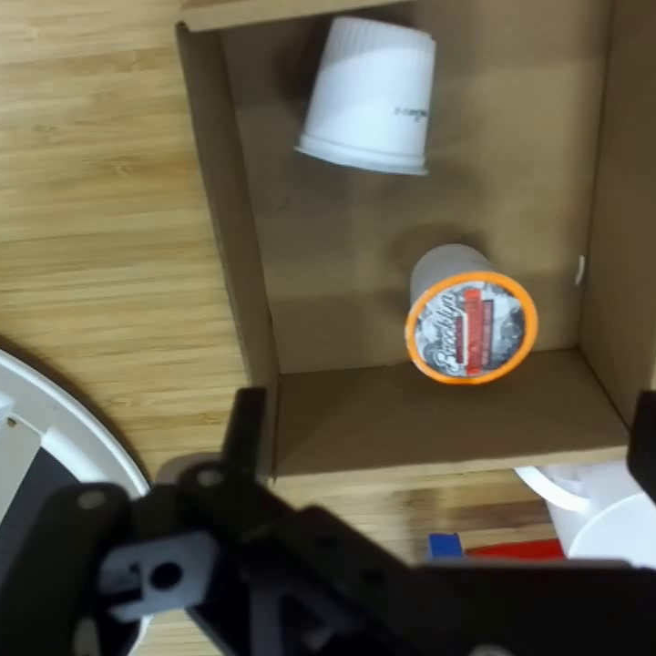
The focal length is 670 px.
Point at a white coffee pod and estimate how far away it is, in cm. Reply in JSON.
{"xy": [372, 97], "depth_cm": 21.2}
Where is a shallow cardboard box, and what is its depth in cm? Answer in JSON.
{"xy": [644, 201], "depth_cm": 23.3}
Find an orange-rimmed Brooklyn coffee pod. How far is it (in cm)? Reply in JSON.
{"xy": [472, 329], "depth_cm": 25.7}
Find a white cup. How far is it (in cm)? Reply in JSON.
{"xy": [626, 538], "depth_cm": 26.3}
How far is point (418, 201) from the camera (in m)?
0.280
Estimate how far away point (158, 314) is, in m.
0.306
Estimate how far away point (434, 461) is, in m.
0.261
